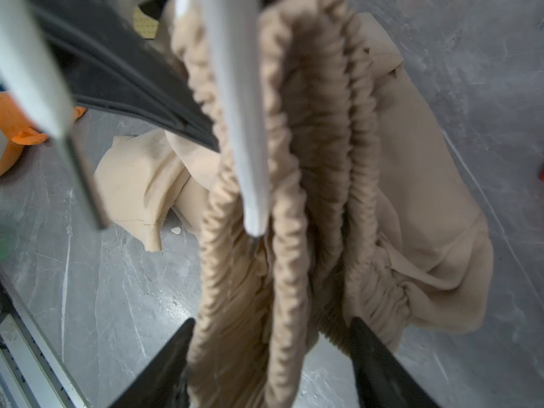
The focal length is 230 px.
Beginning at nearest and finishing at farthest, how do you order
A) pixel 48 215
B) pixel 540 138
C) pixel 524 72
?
pixel 540 138, pixel 524 72, pixel 48 215

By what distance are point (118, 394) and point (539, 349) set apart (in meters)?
0.399

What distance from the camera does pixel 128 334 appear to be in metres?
0.271

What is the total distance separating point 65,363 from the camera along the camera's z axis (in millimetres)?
278

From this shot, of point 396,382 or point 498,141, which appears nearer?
point 396,382

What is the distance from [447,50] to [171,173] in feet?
1.169

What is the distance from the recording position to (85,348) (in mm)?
278

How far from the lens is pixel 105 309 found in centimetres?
28.7

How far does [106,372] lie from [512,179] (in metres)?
0.472

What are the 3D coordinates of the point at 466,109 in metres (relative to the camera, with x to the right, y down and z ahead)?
(0.220, -0.101, 0.261)

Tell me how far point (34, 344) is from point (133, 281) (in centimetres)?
14.7

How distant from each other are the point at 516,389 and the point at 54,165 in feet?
2.014

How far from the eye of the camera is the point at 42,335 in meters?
0.295

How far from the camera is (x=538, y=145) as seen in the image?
0.235m

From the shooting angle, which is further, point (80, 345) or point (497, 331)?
point (80, 345)

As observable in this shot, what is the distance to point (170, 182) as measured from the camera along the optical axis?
227 mm

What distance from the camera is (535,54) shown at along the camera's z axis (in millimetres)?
261

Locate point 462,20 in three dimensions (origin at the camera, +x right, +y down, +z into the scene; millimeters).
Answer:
(245, -221, 292)

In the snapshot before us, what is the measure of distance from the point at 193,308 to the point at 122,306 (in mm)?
94

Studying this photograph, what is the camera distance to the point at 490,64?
269 mm

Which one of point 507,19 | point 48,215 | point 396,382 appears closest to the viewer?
point 396,382

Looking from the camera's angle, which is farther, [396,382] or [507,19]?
[507,19]

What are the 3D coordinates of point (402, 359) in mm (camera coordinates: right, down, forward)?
(116, 131, 212)
